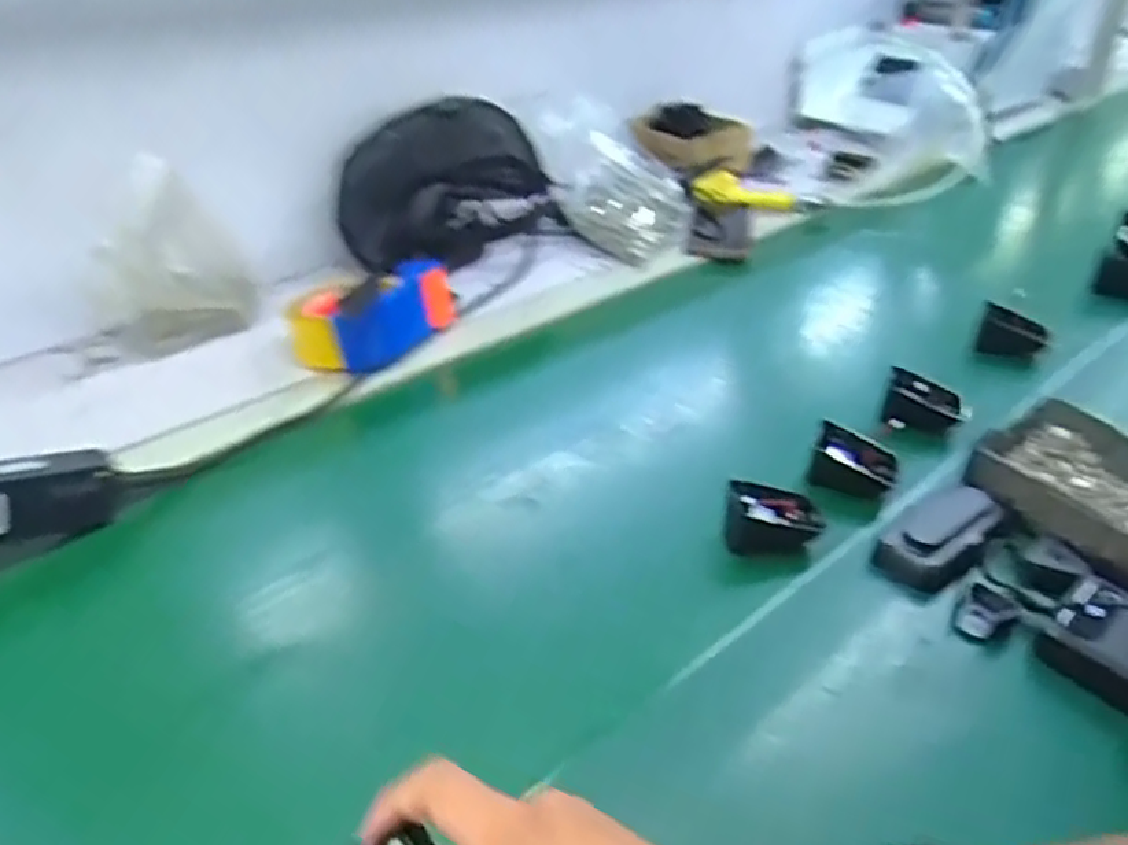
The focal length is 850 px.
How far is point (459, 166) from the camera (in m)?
1.006
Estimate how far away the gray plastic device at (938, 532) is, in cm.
57.7
